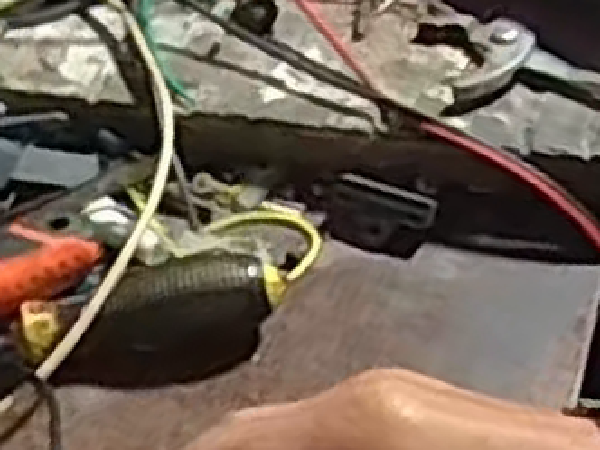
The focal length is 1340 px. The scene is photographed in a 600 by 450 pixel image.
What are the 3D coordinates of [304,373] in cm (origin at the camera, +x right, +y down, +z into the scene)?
(0.2, 4.9, 44.6)

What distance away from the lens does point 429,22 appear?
52.7 centimetres

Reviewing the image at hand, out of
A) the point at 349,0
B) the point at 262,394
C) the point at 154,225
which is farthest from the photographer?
the point at 349,0

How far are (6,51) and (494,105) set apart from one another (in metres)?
0.196

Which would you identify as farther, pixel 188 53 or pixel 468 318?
pixel 188 53

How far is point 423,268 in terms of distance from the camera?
1.573ft

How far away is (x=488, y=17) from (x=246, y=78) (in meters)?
0.098

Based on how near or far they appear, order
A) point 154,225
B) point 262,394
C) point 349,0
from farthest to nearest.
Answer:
1. point 349,0
2. point 154,225
3. point 262,394

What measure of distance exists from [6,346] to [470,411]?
183 millimetres

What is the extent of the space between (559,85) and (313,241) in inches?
4.26

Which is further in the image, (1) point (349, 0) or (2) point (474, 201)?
(1) point (349, 0)

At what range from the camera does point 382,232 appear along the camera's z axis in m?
0.485

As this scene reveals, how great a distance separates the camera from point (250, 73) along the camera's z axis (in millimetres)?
519

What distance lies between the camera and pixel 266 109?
19.81 inches

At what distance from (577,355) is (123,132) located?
7.54 inches

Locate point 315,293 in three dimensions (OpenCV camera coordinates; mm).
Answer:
(6, 24, 472)

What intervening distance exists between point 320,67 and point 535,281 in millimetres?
119

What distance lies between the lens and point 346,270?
0.481m

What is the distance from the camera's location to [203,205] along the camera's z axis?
0.506 metres

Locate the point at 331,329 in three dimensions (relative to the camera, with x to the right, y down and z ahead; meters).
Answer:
(0.011, 0.036, 0.459)

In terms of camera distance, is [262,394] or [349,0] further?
[349,0]

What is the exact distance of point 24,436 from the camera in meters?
0.431

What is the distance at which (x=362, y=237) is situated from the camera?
1.602 ft
